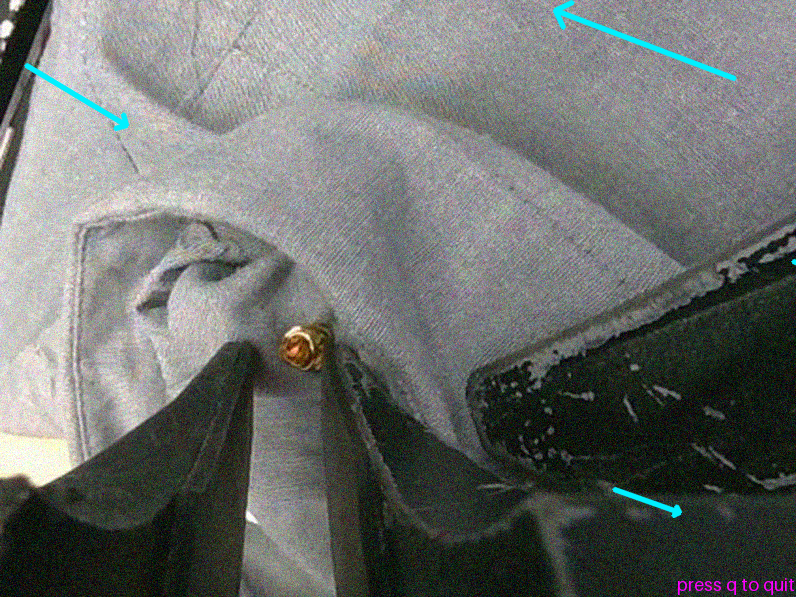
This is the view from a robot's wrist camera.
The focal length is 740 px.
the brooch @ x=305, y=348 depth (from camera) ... 14.4cm
